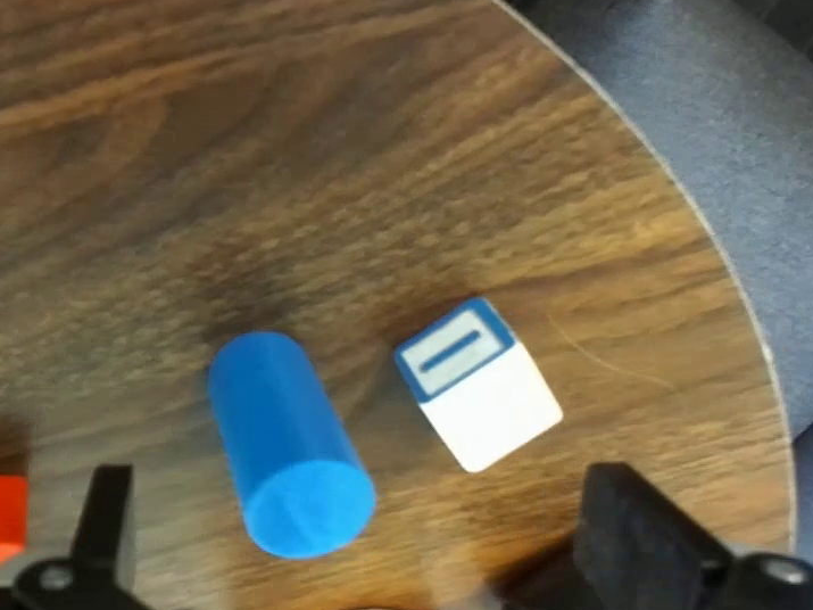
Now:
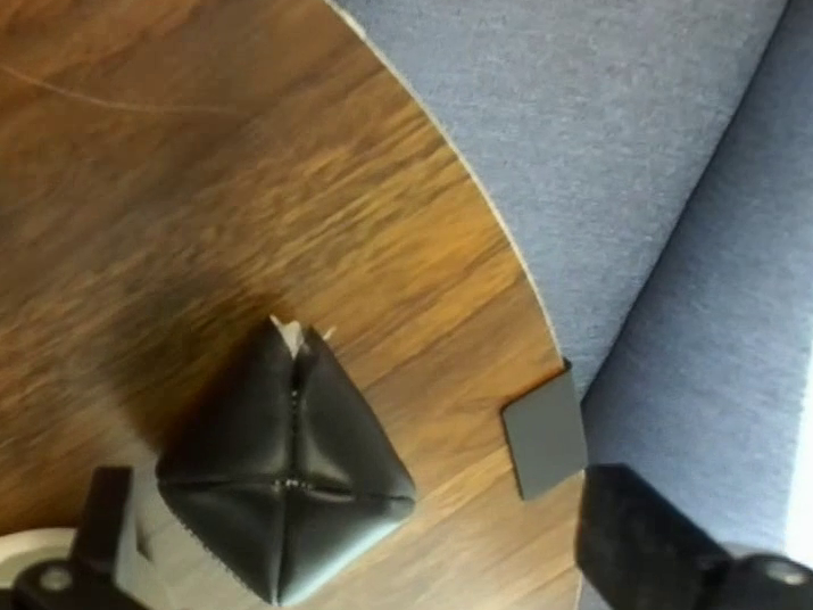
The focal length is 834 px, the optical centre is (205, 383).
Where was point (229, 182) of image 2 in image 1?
[643, 426]
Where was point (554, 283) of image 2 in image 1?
hidden
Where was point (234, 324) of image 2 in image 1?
hidden
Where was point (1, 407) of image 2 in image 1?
[428, 525]
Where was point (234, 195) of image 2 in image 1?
[642, 434]
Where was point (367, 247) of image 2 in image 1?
[702, 489]
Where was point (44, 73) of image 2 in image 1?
[579, 338]
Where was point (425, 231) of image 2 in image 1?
[743, 489]
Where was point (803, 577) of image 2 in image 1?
on the gripper
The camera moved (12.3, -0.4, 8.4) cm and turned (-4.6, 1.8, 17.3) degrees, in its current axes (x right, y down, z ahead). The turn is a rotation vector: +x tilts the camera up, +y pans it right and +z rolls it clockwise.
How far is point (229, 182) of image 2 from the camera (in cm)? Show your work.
Same point in image 1: (643, 426)
Lens distortion: small
With the camera's turn undone = (643, 426) rotated by (4.6, -1.8, -17.3) degrees = (596, 233)
Parallax in x = 596 - 229 = 367 px
Pixels from centre = 596 - 205 = 391 px
Depth = (focal length × move right - pixels from centre × move ahead) / parallax = (834 × 12.3 - 391 × 8.4) / 367 = (10258.2 - 3284.4) / 367 = 6973.8 / 367 = 19.0 cm
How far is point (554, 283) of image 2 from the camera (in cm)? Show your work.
Same point in image 1: hidden, so can't triangulate
Depth ≈ 114.6 cm
